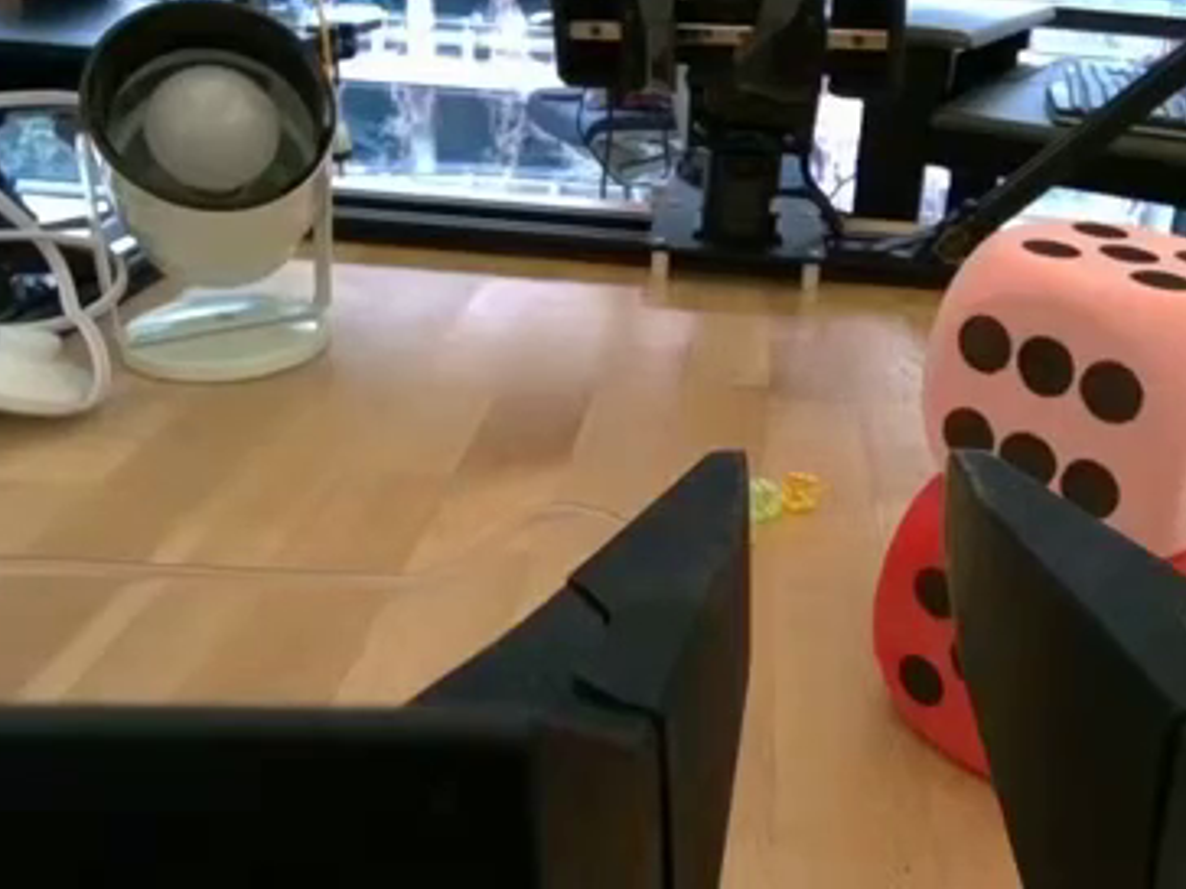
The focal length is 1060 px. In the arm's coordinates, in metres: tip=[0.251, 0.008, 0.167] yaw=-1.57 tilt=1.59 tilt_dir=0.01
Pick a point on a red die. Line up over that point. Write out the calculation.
Red die: at (913, 617)
Spot straight below the gripper: below the image
Gap right in the image ≈ 0.052 m
Gap up in the image ≈ 0.174 m
Image right, in the arm's axes = (cos(yaw), sin(yaw)) = (cos(-1.57), sin(-1.57)) = (0.001, -1.000)
Image up, in the arm's axes = (-sin(yaw), cos(yaw)) = (1.000, 0.001)
Move = gap right · image right + gap up · image up = 0.052 · (0.001, -1.000) + 0.174 · (1.000, 0.001) = (0.174, -0.052) m
Target = tip + move = (0.251, 0.008) + (0.174, -0.052) = (0.425, -0.044) m
Length of the move = √(0.174² + (-0.052)²) = 0.182 m
Lined up already (within 0.02 m)? 0.182 ≥ 0.02, so no
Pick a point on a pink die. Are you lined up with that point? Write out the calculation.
Pink die: at (1109, 330)
Spot straight below the gripper: below the image
Gap right in the image ≈ 0.088 m
Gap up in the image ≈ 0.163 m
Image right, in the arm's axes = (cos(yaw), sin(yaw)) = (cos(-1.57), sin(-1.57)) = (0.001, -1.000)
Image up, in the arm's axes = (-sin(yaw), cos(yaw)) = (1.000, 0.001)
Move = gap right · image right + gap up · image up = 0.088 · (0.001, -1.000) + 0.163 · (1.000, 0.001) = (0.163, -0.088) m
Target = tip + move = (0.251, 0.008) + (0.163, -0.088) = (0.414, -0.080) m
Length of the move = √(0.163² + (-0.088)²) = 0.185 m
Lined up (within 0.02 m)? 0.185 ≥ 0.02, so no
